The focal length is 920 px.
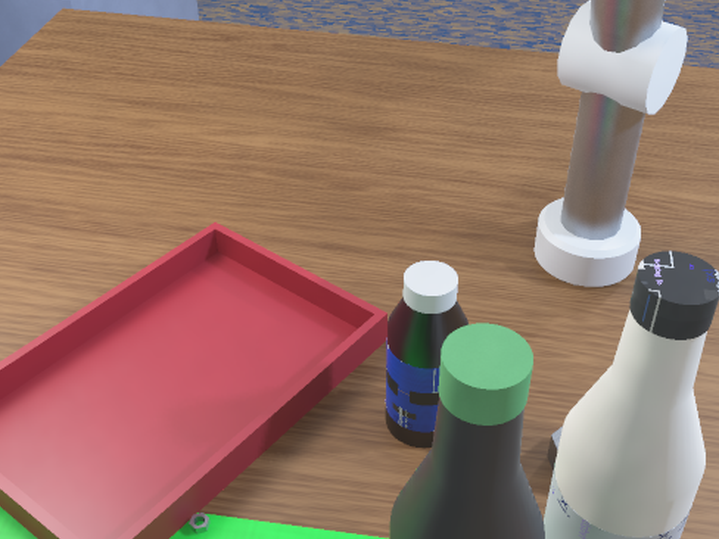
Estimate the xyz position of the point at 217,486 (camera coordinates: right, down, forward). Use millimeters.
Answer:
(-81, 124, 532)

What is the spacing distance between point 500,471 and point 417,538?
0.046 metres

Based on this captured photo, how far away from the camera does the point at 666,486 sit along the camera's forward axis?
0.361 metres

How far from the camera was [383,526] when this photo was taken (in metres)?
0.518

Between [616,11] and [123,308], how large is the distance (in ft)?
1.248

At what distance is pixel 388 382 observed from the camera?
54.7cm

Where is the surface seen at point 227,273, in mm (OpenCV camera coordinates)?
(-97, 3, 682)

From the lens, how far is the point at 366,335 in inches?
23.74

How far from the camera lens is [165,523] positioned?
50.4 cm

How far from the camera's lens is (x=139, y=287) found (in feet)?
2.125

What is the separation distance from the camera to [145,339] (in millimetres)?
629

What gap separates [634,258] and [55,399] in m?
0.413

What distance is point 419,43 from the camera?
3.211 feet

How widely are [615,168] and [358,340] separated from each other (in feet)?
0.693
